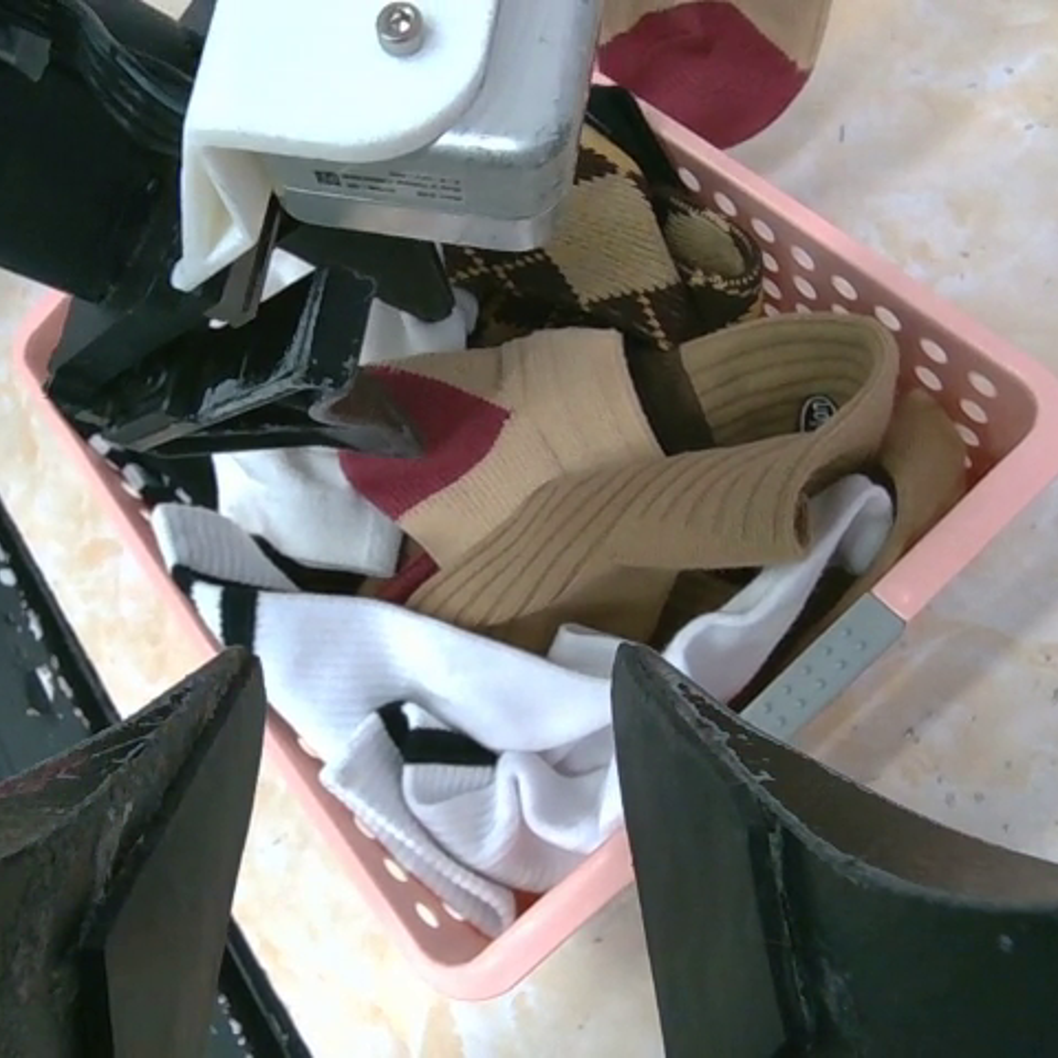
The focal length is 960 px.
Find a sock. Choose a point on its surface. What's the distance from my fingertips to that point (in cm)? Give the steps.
Where the fingertips would meet: at (438, 667), depth: about 14.9 cm
Sock: at (616, 527), depth: about 23.6 cm
Forward = object depth - fingertip depth = 23.6 - 14.9 = 8.7 cm
Right of the fingertips: about 4.2 cm
Down from the fingertips: about -2.2 cm
Total distance = sqrt(forward^2 + right^2 + down^2) = sqrt(8.7^2 + 4.2^2 + (-2.2)^2) = 9.9 cm
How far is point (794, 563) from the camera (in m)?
0.22
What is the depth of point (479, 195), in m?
0.13
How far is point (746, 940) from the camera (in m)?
0.08
